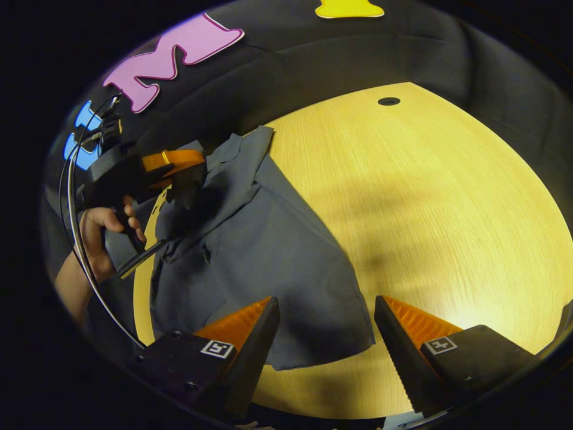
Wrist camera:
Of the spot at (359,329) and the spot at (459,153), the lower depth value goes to the spot at (359,329).
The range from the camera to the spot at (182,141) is 520 millimetres.
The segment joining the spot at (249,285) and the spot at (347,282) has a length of 135 millimetres.
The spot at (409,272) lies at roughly 157 millimetres from the camera.
